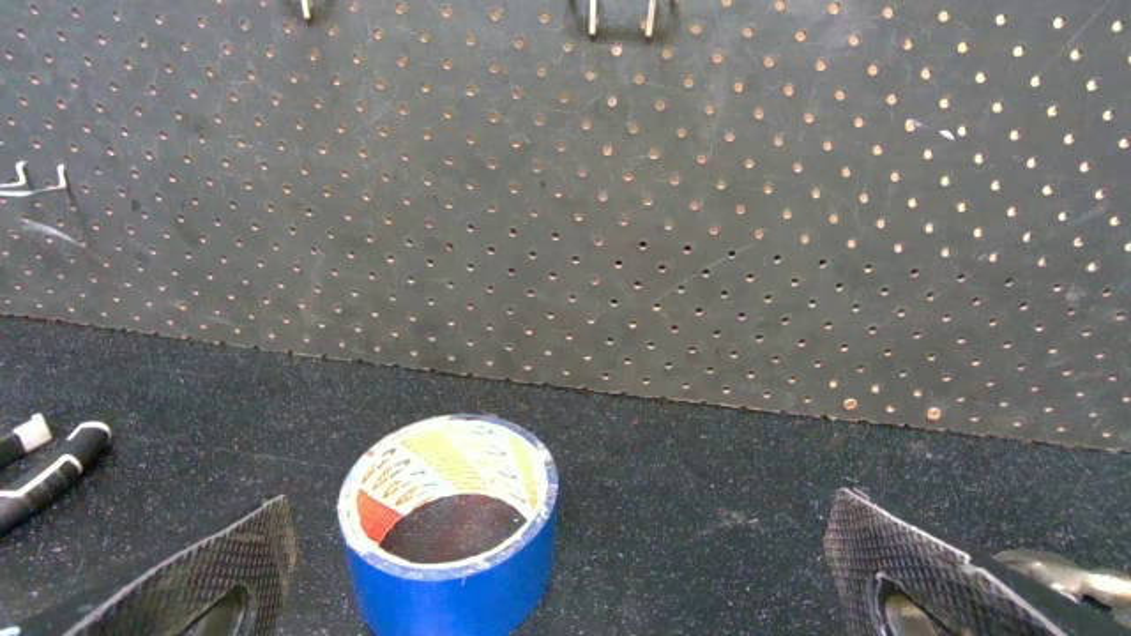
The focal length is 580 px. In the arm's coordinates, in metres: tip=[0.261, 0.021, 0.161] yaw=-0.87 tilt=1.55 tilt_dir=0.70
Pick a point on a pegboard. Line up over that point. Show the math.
Pegboard: pixel (767, 209)
Spot straight below the gripper: below the picture
Gap right in the picture: about 0.109 m
Gap up in the picture: about 0.238 m
Picture right, in the arm's axes = (cos(yaw), sin(yaw)) = (cos(-0.87), sin(-0.87)) = (0.645, -0.764)
Picture up, in the arm's axes = (-sin(yaw), cos(yaw)) = (0.764, 0.645)
Move = gap right * picture right + gap up * picture up = 0.109 * (0.645, -0.764) + 0.238 * (0.764, 0.645) = (0.252, 0.070) m
Target = tip + move = (0.261, 0.021) + (0.252, 0.070) = (0.513, 0.091) m
Distance to move = sqrt(0.252^2 + 0.070^2) = 0.262 m
Already lined up (within 0.02 m)? 0.262 >= 0.02, so no
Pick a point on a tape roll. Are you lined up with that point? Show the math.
Tape roll: pixel (449, 488)
Spot straight below the gripper: below the picture
Gap right in the picture: about -0.052 m
Gap up in the picture: about 0.145 m
Picture right, in the arm's axes = (cos(yaw), sin(yaw)) = (cos(-0.87), sin(-0.87)) = (0.645, -0.764)
Picture up, in the arm's axes = (-sin(yaw), cos(yaw)) = (0.764, 0.645)
Move = gap right * picture right + gap up * picture up = -0.052 * (0.645, -0.764) + 0.145 * (0.764, 0.645) = (0.077, 0.133) m
Target = tip + move = (0.261, 0.021) + (0.077, 0.133) = (0.338, 0.154) m
Distance to move = sqrt(0.077^2 + 0.133^2) = 0.154 m
Lined up (within 0.02 m)? 0.154 >= 0.02, so no
